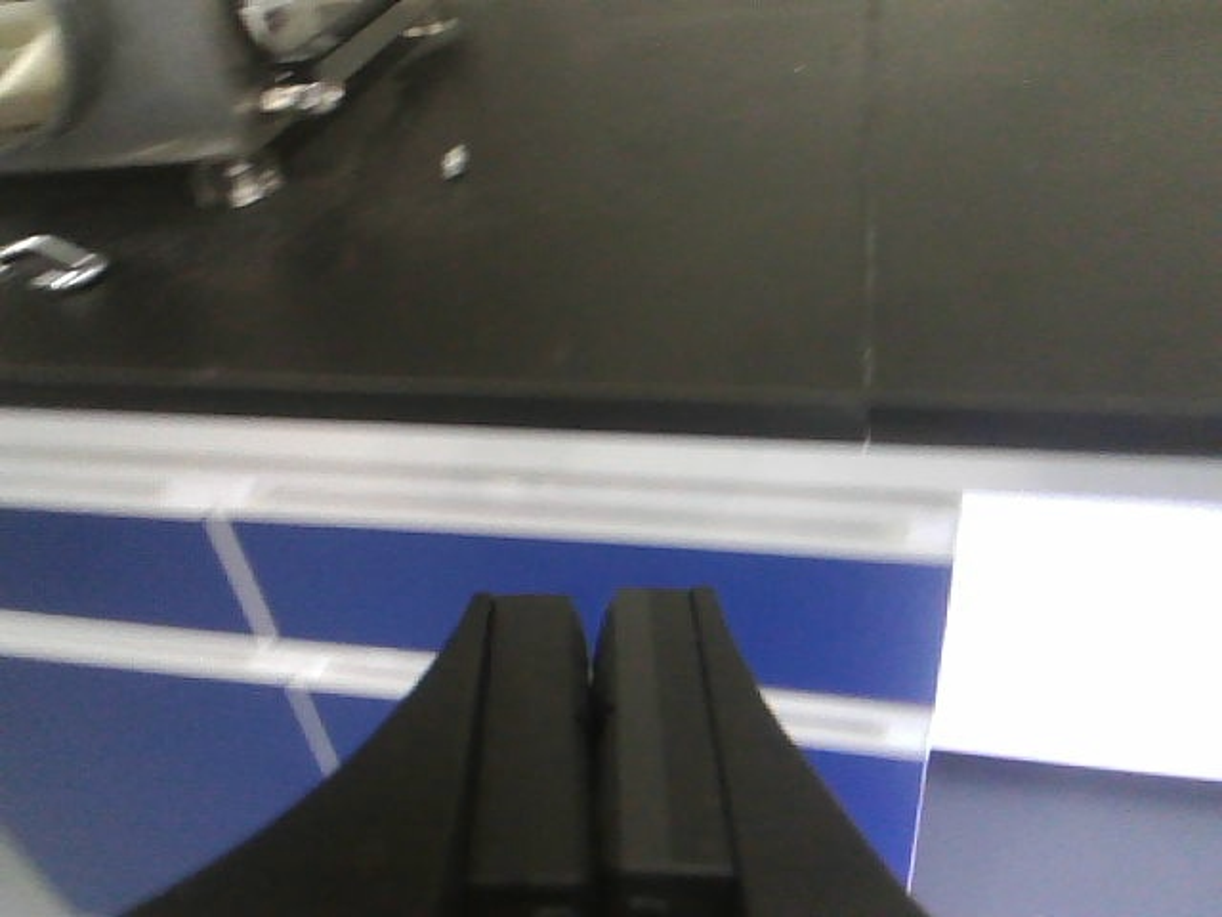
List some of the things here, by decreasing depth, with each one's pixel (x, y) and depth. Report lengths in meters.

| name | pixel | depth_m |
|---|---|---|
| small silver metal part | [455, 163] | 0.608 |
| small silver metal part | [233, 184] | 0.599 |
| small silver metal part | [310, 98] | 0.584 |
| gray metal machine | [207, 85] | 0.556 |
| small silver metal part | [73, 266] | 0.543 |

